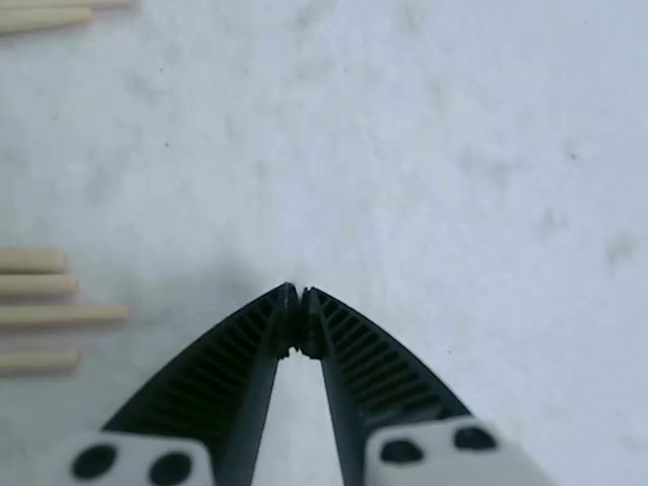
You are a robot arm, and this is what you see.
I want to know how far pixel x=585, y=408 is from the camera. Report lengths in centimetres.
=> 16
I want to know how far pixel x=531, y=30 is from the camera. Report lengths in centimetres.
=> 17
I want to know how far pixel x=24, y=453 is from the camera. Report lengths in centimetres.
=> 12
